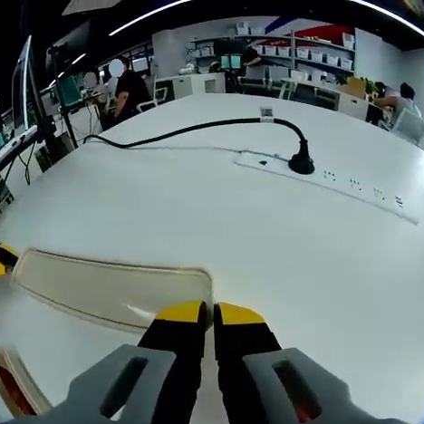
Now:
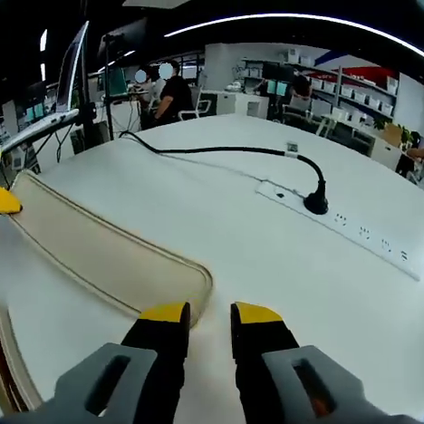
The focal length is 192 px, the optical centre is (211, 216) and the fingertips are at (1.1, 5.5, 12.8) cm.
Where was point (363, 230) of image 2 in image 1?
[354, 182]
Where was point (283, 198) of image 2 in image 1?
[266, 165]
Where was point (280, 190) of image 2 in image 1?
[261, 158]
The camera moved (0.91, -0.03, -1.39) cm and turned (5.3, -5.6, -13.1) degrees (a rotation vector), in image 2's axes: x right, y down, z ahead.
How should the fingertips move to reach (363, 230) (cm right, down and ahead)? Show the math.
In image 1: (354, 182)
Lens distortion: too large to triangulate
Estimated depth ~ 20.7 cm
Right of the camera ~ 21.5 cm
Down from the camera ~ 2.0 cm
Offset = (right, down, depth) - fingertips = (21.5, 2.0, 20.7) - (1.1, 5.5, 12.8) = (20.4, -3.5, 7.9) cm
Would closing now pinch that exact spot? no
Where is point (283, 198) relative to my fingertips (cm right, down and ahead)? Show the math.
In image 1: (266, 165)
Lens distortion: small
Without the rotation = (266, 165) rotated by (-5.3, 5.6, 13.1) degrees = (294, 198)
Parallax in x = 294 - 283 = 11 px
Pixels from centre = 294 - 211 = 83 px
Depth = (focal length * move right - pixels from centre * move ahead) / parallax = (192 * 0.91 - 83 * (-1.39)) / 11 = (174.72 - (-115.37)) / 11 = 290.09 / 11 = 26.4 cm
Right of the camera ~ 10.4 cm
Down from the camera ~ -2.6 cm
Offset = (right, down, depth) - fingertips = (10.4, -2.6, 26.4) - (1.1, 5.5, 12.8) = (9.3, -8.1, 13.6) cm
Would closing now pinch that exact spot? no
